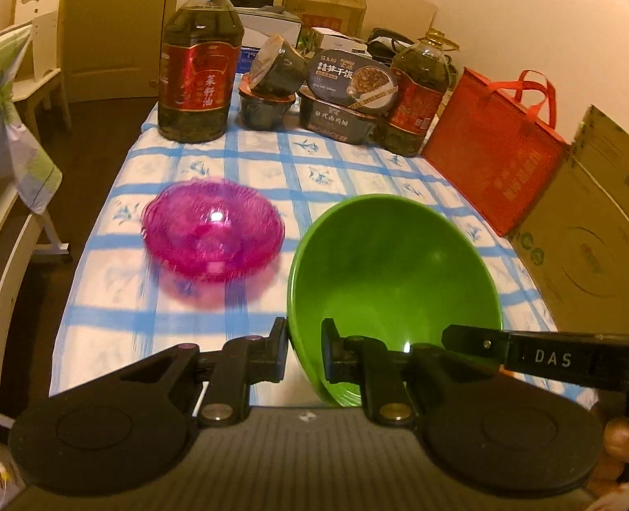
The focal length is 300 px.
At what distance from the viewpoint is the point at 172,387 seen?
6.7 cm

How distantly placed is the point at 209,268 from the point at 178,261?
0.038 metres

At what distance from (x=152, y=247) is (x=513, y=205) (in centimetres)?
71.0

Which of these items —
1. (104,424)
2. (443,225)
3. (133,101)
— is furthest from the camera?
(133,101)

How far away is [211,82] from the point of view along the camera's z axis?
47.2cm

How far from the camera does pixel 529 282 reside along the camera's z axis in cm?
55.0

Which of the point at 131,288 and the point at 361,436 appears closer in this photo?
the point at 361,436

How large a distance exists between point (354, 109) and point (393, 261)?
1.769 ft

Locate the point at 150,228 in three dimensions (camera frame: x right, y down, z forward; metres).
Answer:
(-0.201, -0.032, 0.336)

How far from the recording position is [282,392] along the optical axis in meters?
0.301

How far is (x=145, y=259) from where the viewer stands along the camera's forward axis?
0.355m

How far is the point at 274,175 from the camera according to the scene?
0.539 metres

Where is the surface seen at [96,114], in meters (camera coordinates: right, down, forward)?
(-1.304, -0.846, 1.330)

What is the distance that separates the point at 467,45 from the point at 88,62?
231.0cm

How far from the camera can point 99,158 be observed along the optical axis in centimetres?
111.0

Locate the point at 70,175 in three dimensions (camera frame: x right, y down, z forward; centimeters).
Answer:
(-109.3, -35.7, 100.6)

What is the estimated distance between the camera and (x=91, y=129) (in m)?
1.229

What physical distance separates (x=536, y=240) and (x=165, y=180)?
774mm

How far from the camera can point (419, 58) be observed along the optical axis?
0.579 m

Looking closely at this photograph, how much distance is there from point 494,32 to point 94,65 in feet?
7.742

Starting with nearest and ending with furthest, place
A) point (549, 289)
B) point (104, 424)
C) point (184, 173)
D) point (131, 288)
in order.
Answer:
point (104, 424) < point (131, 288) < point (184, 173) < point (549, 289)

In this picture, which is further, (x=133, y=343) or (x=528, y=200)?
(x=528, y=200)

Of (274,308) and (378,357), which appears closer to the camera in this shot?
(378,357)
